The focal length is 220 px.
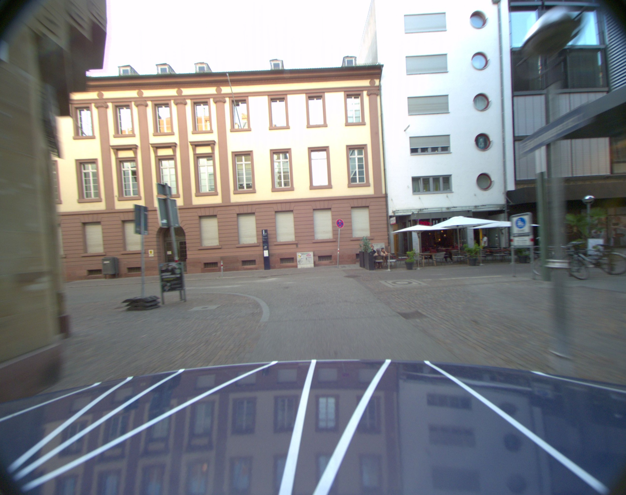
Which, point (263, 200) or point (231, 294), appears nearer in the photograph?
point (231, 294)

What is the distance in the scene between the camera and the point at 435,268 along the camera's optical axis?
1228 centimetres

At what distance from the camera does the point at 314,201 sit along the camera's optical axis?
15471mm

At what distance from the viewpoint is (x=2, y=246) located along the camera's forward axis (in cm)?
227

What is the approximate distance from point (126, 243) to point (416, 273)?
1916cm

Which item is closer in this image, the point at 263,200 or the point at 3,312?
the point at 3,312

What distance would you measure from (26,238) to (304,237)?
13.1 meters

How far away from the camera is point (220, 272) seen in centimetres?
1553

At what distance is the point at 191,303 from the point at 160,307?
85 centimetres

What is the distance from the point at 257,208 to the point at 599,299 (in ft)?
50.5

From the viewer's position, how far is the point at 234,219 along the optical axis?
15.5m

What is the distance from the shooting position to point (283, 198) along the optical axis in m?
15.6

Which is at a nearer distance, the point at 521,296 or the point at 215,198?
the point at 521,296

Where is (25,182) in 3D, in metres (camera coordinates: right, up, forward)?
(-3.26, 0.77, 2.48)

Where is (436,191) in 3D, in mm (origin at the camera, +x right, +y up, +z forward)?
(8920, 4238, 16015)

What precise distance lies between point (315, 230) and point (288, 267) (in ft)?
10.7

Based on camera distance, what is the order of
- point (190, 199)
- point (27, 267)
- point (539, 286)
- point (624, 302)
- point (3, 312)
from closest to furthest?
point (3, 312)
point (27, 267)
point (624, 302)
point (539, 286)
point (190, 199)

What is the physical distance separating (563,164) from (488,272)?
9.96 metres

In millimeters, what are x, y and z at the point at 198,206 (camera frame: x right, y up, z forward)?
(-8105, 3024, 15347)

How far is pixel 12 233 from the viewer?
236 centimetres

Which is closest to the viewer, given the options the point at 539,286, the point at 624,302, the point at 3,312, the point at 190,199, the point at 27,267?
the point at 3,312

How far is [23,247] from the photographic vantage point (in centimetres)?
244

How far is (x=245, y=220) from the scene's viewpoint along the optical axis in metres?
15.7
